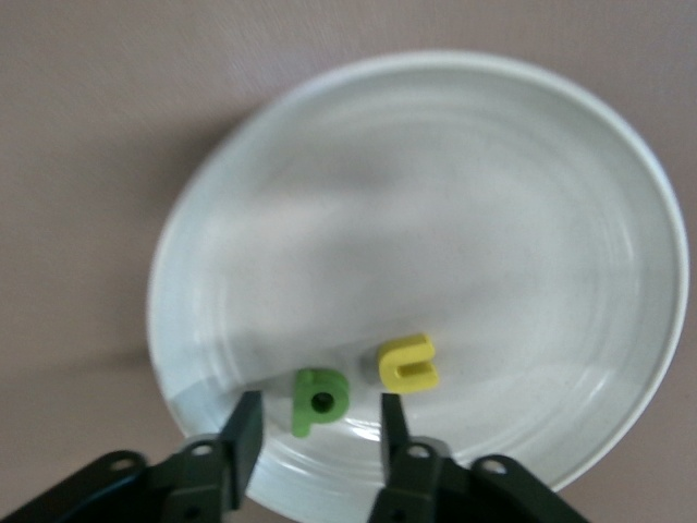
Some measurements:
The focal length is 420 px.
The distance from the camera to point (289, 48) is 5.7 in.
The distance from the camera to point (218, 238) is 5.9 in.
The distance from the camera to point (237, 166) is 5.4 in.
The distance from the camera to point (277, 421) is 7.3 in.
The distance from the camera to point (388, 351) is 7.0 in.
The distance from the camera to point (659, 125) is 6.3 in.
